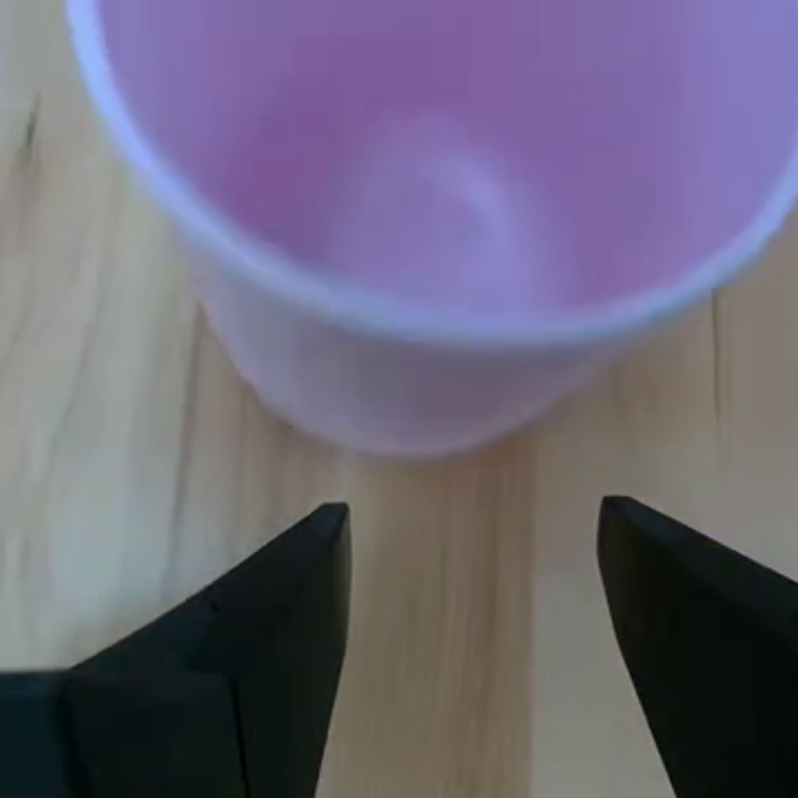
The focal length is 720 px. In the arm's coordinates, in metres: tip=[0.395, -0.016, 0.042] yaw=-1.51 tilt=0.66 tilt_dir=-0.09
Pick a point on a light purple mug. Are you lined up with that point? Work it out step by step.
Light purple mug: at (471, 178)
Going straight down, the gripper lands at: (431, 559)
Gap right in the image ≈ 0.009 m
Gap up in the image ≈ 0.085 m
Image right, in the arm's axes = (cos(yaw), sin(yaw)) = (cos(-1.51), sin(-1.51)) = (0.061, -0.998)
Image up, in the arm's axes = (-sin(yaw), cos(yaw)) = (0.998, 0.061)
Move = gap right * image right + gap up * image up = 0.009 * (0.061, -0.998) + 0.085 * (0.998, 0.061) = (0.085, -0.004) m
Target = tip + move = (0.395, -0.016) + (0.085, -0.004) = (0.480, -0.020) m
Length of the move = sqrt(0.085^2 + (-0.004)^2) = 0.085 m
Lined up (within 0.02 m)? 0.085 >= 0.02, so no
